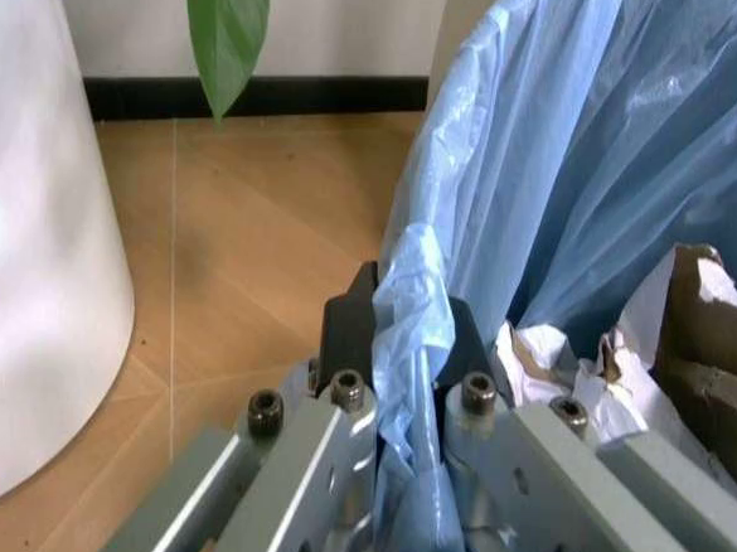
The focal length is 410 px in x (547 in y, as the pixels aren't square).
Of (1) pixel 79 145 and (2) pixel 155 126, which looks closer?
(1) pixel 79 145

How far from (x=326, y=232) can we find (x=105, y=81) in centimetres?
42.9

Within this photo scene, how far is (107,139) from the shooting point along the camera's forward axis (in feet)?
2.259

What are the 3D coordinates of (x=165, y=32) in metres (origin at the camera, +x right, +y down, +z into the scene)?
(-0.342, -0.308, 0.680)

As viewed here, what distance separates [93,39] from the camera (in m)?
0.652

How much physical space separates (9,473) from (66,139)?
0.245 meters

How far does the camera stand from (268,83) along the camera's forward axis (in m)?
0.776

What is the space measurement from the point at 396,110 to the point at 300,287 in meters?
0.443

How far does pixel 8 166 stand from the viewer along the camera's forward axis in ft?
0.922

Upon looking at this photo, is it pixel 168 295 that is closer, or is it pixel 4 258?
pixel 4 258

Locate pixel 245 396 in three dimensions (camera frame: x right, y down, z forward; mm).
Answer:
(-151, 110, 491)

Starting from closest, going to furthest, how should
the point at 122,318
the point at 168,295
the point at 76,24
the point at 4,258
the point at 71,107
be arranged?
1. the point at 4,258
2. the point at 71,107
3. the point at 122,318
4. the point at 168,295
5. the point at 76,24

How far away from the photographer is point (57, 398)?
1.258ft

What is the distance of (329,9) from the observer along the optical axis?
0.743m

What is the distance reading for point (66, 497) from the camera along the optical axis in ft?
1.297

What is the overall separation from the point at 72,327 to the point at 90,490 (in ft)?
0.428

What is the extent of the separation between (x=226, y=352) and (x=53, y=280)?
20.8cm

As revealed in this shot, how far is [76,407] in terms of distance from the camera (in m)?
0.409

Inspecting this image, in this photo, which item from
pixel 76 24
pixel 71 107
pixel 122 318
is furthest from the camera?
pixel 76 24

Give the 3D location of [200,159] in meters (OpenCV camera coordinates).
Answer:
(-0.291, -0.152, 0.703)

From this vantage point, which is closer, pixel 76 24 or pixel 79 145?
pixel 79 145

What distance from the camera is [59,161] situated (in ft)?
1.084

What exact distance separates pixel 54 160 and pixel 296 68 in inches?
20.67
